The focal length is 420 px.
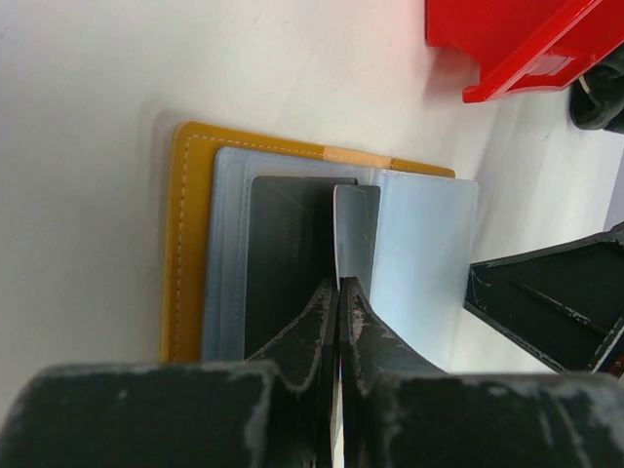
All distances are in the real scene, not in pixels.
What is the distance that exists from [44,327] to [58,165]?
36mm

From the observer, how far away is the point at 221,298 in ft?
0.40

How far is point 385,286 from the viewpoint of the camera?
188 millimetres

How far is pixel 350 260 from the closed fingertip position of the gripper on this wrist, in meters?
0.01

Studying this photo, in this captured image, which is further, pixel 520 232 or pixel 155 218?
pixel 520 232

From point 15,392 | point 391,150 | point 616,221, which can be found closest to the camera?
point 15,392

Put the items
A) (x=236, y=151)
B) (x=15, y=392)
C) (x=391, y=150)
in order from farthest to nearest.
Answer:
(x=391, y=150) > (x=236, y=151) > (x=15, y=392)

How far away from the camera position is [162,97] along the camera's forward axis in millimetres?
108

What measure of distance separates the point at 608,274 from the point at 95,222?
0.20 meters

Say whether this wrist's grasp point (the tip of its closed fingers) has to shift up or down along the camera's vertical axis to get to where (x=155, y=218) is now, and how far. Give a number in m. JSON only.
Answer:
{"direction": "up", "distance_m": 0.023}

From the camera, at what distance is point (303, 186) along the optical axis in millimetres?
139

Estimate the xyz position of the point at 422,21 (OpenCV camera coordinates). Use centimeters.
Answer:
(5.0, -9.5, 18.4)

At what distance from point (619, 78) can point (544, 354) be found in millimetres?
307

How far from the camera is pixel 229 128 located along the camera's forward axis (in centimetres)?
12.2

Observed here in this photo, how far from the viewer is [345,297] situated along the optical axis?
11.8cm

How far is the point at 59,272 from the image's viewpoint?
99 millimetres

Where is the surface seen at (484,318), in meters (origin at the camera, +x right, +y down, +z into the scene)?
(0.086, 0.042, 0.203)

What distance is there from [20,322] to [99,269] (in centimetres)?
1.9

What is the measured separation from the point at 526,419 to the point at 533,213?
0.37 metres

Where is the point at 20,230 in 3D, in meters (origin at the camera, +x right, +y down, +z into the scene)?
(-0.060, -0.001, 0.092)

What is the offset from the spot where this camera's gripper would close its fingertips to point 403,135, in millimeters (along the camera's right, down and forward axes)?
(31, -63, 37)

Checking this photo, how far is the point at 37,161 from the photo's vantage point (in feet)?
0.30

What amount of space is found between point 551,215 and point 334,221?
332 mm

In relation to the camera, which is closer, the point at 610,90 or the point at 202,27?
the point at 202,27

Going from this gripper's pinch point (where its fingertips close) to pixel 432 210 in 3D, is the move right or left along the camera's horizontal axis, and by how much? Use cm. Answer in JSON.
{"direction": "right", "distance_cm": 5.1}

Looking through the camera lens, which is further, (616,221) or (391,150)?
(616,221)

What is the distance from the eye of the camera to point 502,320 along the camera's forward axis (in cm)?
19.6
